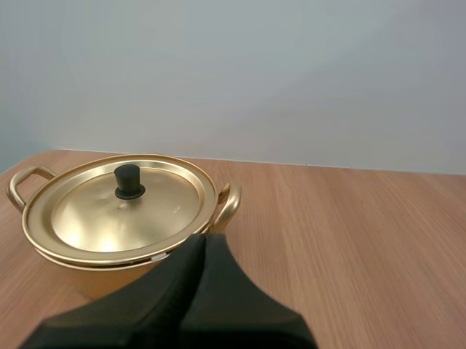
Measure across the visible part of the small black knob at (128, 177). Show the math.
Physical size ~ 3.0 cm
Edge pixels: (128, 164), (130, 198)
Size in pixels = sqrt((130 - 128)**2 + (198 - 164)**2) = 34 px
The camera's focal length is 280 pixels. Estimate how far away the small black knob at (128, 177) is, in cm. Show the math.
Distance = focal length * physical size / size in pixels = 280 * 3.0 / 34 = 24.7 cm
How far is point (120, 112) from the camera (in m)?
0.464
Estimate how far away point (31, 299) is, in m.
0.250
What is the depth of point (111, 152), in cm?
50.3
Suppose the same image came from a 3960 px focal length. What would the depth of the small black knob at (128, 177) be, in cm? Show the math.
Distance = focal length * physical size / size in pixels = 3960 * 3.0 / 34 = 349.4 cm
